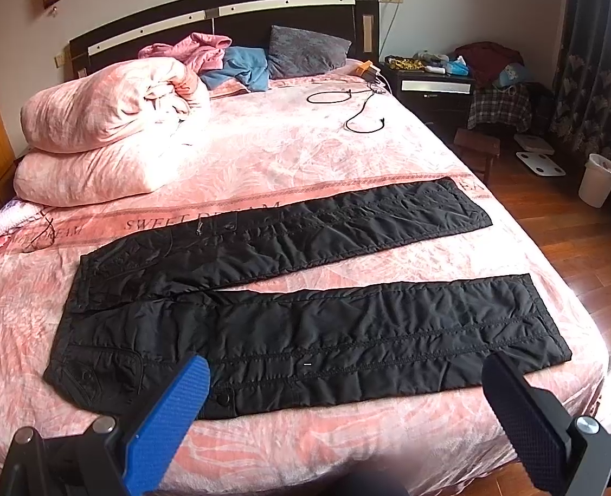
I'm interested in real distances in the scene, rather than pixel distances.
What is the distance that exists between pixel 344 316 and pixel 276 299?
0.120m

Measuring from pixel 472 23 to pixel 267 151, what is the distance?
188.6cm

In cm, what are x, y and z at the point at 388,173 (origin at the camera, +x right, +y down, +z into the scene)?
(21.7, -20.2, 85.3)

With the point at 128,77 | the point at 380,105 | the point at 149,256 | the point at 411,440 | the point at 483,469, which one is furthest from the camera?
the point at 380,105

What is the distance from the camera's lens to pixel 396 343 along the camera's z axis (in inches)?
18.65

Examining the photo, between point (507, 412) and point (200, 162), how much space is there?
1042 mm

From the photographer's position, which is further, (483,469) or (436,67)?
(436,67)

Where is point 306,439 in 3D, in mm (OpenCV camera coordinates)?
(-5, 244, 376)

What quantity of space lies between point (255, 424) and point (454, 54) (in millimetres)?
2293

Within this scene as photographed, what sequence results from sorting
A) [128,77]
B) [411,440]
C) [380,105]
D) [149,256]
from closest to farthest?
[411,440] → [149,256] → [128,77] → [380,105]

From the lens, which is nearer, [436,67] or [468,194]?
[468,194]

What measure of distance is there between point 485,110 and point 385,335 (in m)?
2.021

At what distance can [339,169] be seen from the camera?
34.44 inches

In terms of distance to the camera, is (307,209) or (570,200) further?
(570,200)

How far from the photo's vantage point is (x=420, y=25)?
171.4cm

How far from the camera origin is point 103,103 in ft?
2.429

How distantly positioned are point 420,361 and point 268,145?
80.8cm

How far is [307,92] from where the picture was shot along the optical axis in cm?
142.6

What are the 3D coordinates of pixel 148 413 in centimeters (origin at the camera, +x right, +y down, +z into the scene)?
(-4.8, 4.8, 8.2)

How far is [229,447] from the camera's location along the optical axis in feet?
1.238

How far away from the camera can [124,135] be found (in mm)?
834

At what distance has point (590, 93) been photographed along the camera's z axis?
1.489 meters

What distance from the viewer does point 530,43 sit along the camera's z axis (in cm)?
173.2
